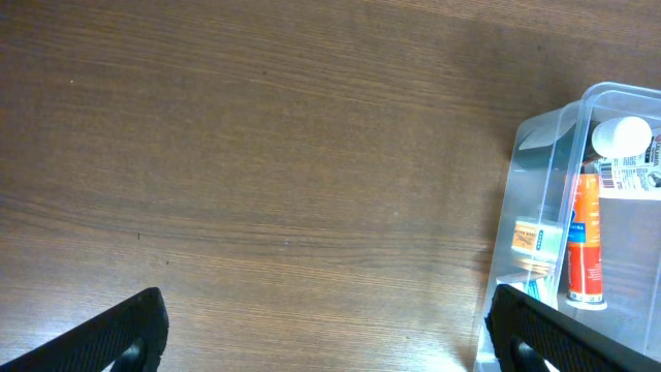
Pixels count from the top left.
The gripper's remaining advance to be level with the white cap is 17.0 cm.
